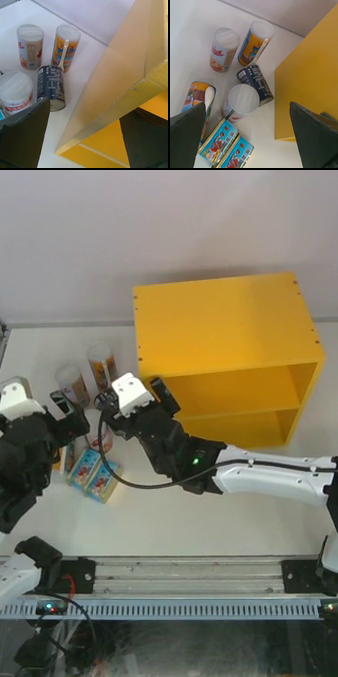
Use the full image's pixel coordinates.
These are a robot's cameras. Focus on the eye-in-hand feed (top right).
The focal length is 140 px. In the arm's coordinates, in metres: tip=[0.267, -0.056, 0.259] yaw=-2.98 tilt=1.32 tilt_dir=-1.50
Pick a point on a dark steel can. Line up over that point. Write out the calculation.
Dark steel can: pixel (255, 84)
Going straight down, the gripper lands at: (220, 131)
Error right in the image ≈ 0.081 m
Error up in the image ≈ 0.120 m
Image right, in the arm's axes = (cos(yaw), sin(yaw)) = (cos(-2.98), sin(-2.98)) = (-0.987, -0.161)
Image up, in the arm's axes = (-sin(yaw), cos(yaw)) = (0.161, -0.987)
Move = error right × image right + error up × image up = 0.081 × (-0.987, -0.161) + 0.120 × (0.161, -0.987) = (-0.061, -0.131) m
Goal = tip + move = (0.267, -0.056) + (-0.061, -0.131) = (0.206, -0.187) m
Distance to move = √((-0.061)² + (-0.131)²) = 0.145 m
Lined up before the move (within 0.02 m)? 0.145 ≥ 0.02, so no
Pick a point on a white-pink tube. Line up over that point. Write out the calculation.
White-pink tube: pixel (224, 49)
Going straight down, the gripper lands at: (220, 131)
Error right in the image ≈ -0.011 m, after correcting for the viewing angle (in raw pixels, the point is right of the landing spot)
Error up in the image ≈ 0.180 m
Image right, in the arm's axes = (cos(yaw), sin(yaw)) = (cos(-2.98), sin(-2.98)) = (-0.987, -0.161)
Image up, in the arm's axes = (-sin(yaw), cos(yaw)) = (0.161, -0.987)
Move = error right × image right + error up × image up = -0.011 × (-0.987, -0.161) + 0.180 × (0.161, -0.987) = (0.040, -0.176) m
Goal = tip + move = (0.267, -0.056) + (0.040, -0.176) = (0.307, -0.232) m
Distance to move = √(0.040² + (-0.176)²) = 0.180 m
Lined up before the move (within 0.02 m)? 0.180 ≥ 0.02, so no
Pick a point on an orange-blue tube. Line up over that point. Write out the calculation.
Orange-blue tube: pixel (255, 42)
Going straight down, the gripper lands at: (220, 131)
Error right in the image ≈ 0.067 m
Error up in the image ≈ 0.218 m
Image right, in the arm's axes = (cos(yaw), sin(yaw)) = (cos(-2.98), sin(-2.98)) = (-0.987, -0.161)
Image up, in the arm's axes = (-sin(yaw), cos(yaw)) = (0.161, -0.987)
Move = error right × image right + error up × image up = 0.067 × (-0.987, -0.161) + 0.218 × (0.161, -0.987) = (-0.031, -0.226) m
Goal = tip + move = (0.267, -0.056) + (-0.031, -0.226) = (0.236, -0.282) m
Distance to move = √((-0.031)² + (-0.226)²) = 0.228 m
Lined up before the move (within 0.02 m)? 0.228 ≥ 0.02, so no
